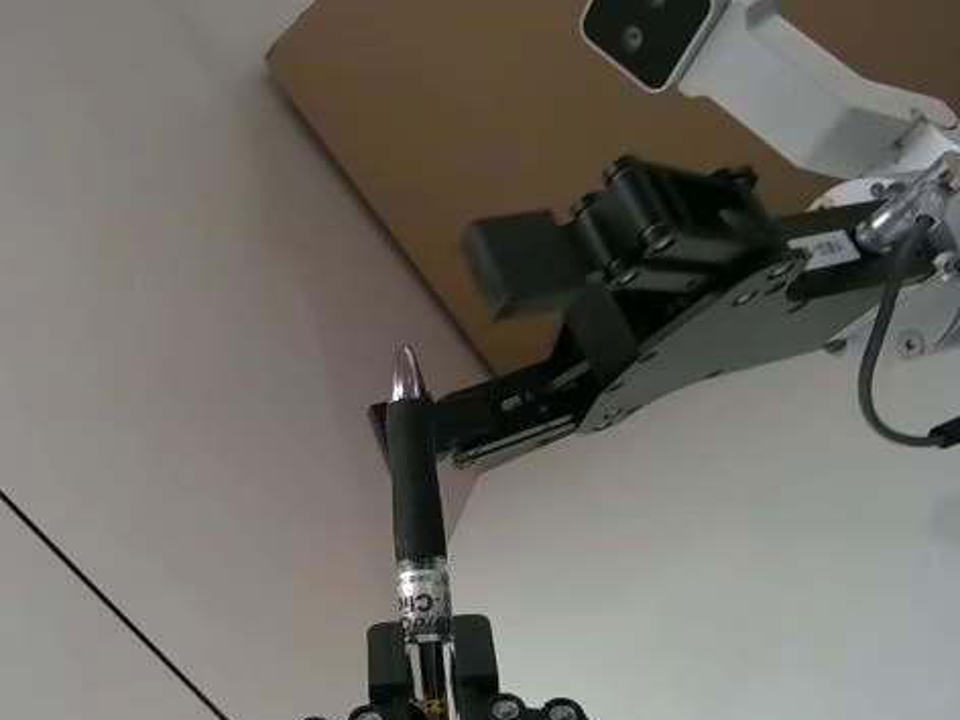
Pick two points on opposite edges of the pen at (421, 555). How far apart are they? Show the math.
Real size ≈ 1.1 cm
Edges: (397, 557), (446, 553)
Size in the image = √((446 − 397)² + (557 − 553)²) = 49 px
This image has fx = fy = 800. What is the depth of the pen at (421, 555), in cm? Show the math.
Distance from the camera = focal length × real size / size in the image = 800 × 1.1 / 49 = 18.0 cm
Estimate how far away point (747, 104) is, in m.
0.280
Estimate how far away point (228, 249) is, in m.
0.747
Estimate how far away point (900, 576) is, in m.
0.443
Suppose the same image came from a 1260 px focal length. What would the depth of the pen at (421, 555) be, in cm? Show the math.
Distance from the camera = focal length × real size / size in the image = 1260 × 1.1 / 49 = 28.3 cm
